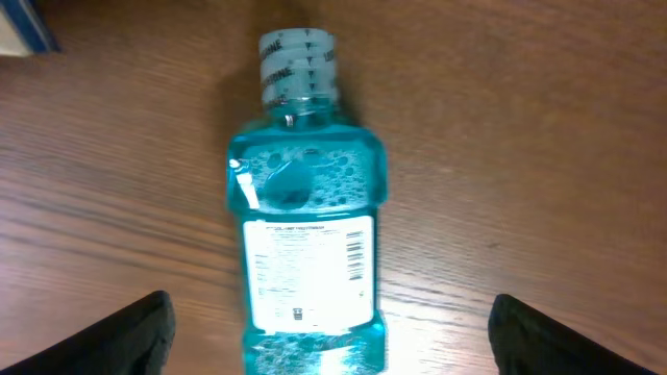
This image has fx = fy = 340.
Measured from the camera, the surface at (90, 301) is 7 inches away.
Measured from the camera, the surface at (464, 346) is 9 inches away.
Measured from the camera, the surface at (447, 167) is 7 inches away.
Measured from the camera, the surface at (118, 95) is 6 inches away.
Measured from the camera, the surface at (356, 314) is 6 inches away.
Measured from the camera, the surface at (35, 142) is 6 inches away.
